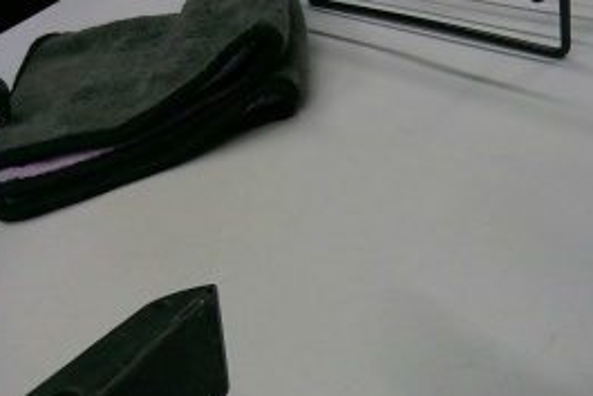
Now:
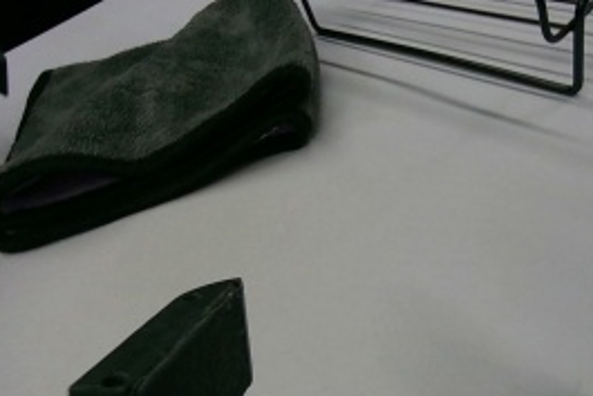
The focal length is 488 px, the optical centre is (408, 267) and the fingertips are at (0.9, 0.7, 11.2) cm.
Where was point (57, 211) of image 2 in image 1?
[53, 181]
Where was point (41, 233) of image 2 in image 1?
[39, 203]
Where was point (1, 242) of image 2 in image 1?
[1, 211]
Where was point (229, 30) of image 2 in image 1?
[221, 4]
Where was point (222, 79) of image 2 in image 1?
[208, 50]
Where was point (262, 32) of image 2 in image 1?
[249, 1]
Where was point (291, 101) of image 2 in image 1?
[269, 67]
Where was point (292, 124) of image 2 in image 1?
[278, 93]
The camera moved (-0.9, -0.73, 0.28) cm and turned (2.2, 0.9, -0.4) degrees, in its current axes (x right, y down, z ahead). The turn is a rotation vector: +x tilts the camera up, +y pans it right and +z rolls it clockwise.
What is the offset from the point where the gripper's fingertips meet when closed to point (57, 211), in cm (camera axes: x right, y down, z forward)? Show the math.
In image 1: (53, 181)
Lens distortion: small
Without the rotation = (53, 181) rotated by (-2.2, -0.9, 0.4) degrees = (44, 197)
Disparity in y = 197 - 211 = -14 px
Pixels from centre = 197 - 267 = -70 px
Depth = (focal length * move down - pixels from centre * move ahead) / disparity = (488 * (-0.73) - (-70) * 0.28) / (-14) = (-356.24 - (-19.6)) / (-14) = -336.64 / (-14) = 24.0 cm
Right of the camera ≈ -17.5 cm
Down from the camera ≈ -2.8 cm
From the fingertips = (right, down, depth) - fingertips = (-17.5, -2.8, 24.0) - (0.9, 0.7, 11.2) = (-18.4, -3.5, 12.8) cm
Between the fingers? no
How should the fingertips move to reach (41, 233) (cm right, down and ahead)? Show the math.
In image 1: (39, 203)
Lens distortion: small
Without the rotation = (39, 203) rotated by (-2.2, -0.9, 0.4) degrees = (29, 219)
Disparity in y = 219 - 233 = -14 px
Pixels from centre = 219 - 267 = -48 px
Depth = (focal length * move down - pixels from centre * move ahead) / disparity = (488 * (-0.73) - (-48) * 0.28) / (-14) = (-356.24 - (-13.44)) / (-14) = -342.8 / (-14) = 24.5 cm
Right of the camera ≈ -18.6 cm
Down from the camera ≈ -1.7 cm
From the fingertips = (right, down, depth) - fingertips = (-18.6, -1.7, 24.5) - (0.9, 0.7, 11.2) = (-19.5, -2.4, 13.3) cm
Between the fingers? no
